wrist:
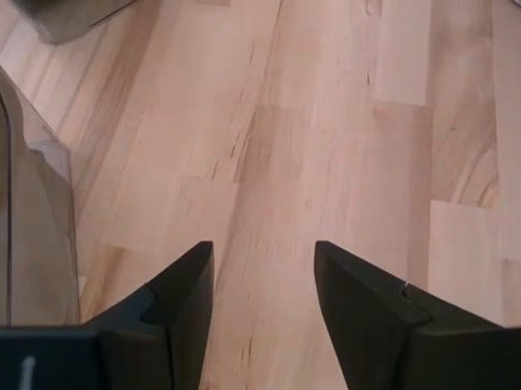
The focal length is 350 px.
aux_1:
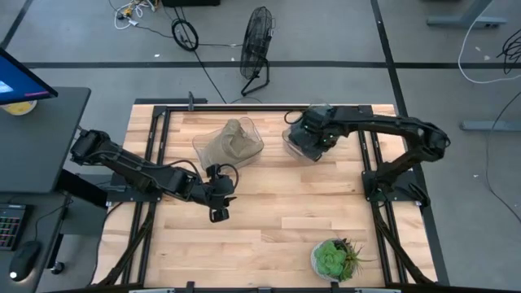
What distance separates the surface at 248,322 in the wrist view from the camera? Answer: 9.2 inches
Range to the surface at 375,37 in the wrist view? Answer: 12.7 inches
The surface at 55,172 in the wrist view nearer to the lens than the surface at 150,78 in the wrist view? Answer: yep
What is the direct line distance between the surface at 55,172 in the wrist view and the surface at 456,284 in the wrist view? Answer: 12.0 inches
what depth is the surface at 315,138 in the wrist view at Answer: 11.2 inches
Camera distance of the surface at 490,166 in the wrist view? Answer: 10.8 inches
